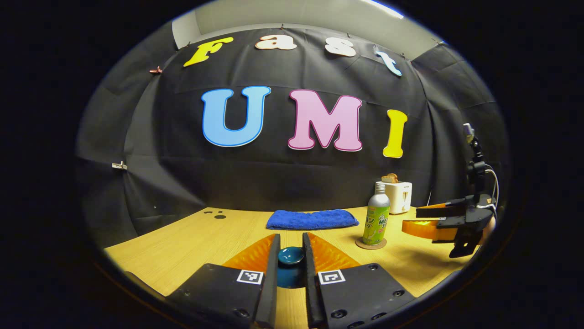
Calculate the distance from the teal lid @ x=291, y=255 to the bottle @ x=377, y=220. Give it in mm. roughly 320 millimeters
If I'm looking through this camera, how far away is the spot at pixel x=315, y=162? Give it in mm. roughly 683 millimeters
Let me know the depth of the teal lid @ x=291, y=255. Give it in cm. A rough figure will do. roughly 10 centimeters
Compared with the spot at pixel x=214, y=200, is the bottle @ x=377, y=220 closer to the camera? yes
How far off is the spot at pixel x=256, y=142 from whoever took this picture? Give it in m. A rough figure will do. roughly 0.63 meters
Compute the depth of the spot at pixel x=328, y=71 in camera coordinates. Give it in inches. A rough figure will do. roughly 25 inches
